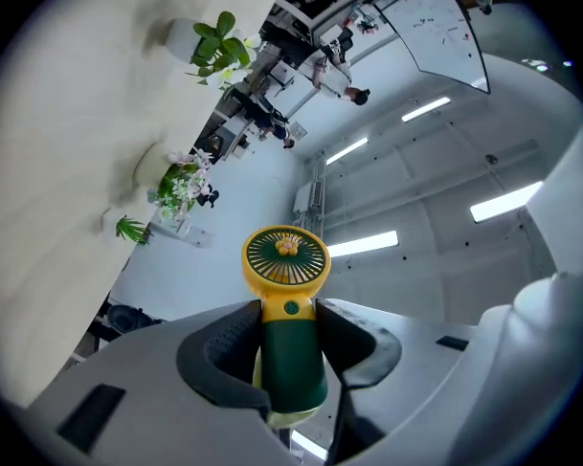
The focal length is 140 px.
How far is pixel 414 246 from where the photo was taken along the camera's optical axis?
2132 millimetres

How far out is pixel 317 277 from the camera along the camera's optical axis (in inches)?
3.89

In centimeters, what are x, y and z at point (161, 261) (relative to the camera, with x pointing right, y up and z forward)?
(-203.2, -45.9, 178.0)

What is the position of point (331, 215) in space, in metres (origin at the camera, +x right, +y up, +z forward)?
(1.017, 0.435, 3.590)

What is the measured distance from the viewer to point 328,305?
0.083 metres

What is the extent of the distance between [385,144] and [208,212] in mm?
4587

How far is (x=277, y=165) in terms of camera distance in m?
4.262

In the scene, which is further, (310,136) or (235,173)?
(310,136)

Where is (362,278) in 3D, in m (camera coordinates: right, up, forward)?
(1.393, -0.904, 2.638)

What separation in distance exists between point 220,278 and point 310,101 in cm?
505.6

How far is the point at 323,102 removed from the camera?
3258 mm

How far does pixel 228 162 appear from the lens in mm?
3042

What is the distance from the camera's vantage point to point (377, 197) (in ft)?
8.986

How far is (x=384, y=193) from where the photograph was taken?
8.607 ft

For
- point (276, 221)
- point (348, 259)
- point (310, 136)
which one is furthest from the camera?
point (310, 136)

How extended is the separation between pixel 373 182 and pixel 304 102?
300.7 cm

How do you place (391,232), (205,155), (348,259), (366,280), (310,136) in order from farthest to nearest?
(310,136), (348,259), (366,280), (391,232), (205,155)

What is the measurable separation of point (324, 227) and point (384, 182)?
183.4cm

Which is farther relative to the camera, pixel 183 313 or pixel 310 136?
pixel 310 136

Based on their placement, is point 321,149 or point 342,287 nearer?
point 342,287

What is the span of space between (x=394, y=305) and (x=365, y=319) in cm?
283.2

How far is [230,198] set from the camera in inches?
114.54

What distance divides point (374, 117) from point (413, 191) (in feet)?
9.111
